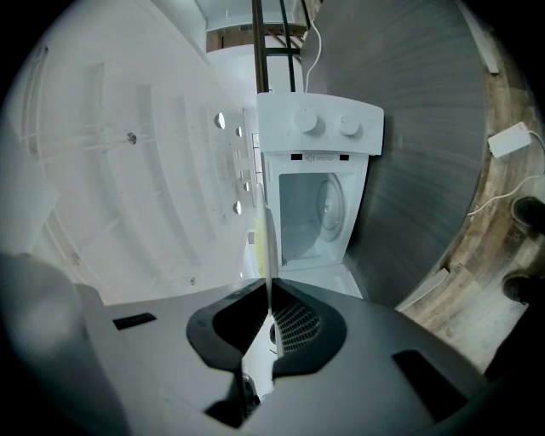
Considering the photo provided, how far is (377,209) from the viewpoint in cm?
25.7

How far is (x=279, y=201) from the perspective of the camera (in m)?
0.28

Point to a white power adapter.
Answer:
(511,138)

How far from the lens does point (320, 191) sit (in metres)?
0.46

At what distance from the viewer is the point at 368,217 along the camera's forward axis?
0.955 ft

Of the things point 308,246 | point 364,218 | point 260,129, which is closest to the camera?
point 260,129

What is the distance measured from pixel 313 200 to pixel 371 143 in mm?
321

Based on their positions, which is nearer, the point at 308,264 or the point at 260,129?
the point at 260,129

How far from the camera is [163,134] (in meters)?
2.54

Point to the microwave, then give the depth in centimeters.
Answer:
[313, 213], 53.4 centimeters

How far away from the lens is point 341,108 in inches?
6.62

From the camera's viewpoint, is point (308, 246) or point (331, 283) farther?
point (308, 246)

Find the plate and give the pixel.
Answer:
[267,243]

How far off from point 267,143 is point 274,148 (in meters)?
0.01

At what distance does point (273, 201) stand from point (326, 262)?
288mm

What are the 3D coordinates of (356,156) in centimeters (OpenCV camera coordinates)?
(18.4, -13.3, 23.8)

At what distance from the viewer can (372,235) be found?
278 mm

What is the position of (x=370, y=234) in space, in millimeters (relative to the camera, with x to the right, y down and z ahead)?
(255, 45, 284)

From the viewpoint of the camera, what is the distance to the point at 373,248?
0.28m

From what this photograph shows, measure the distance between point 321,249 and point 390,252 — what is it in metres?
0.25
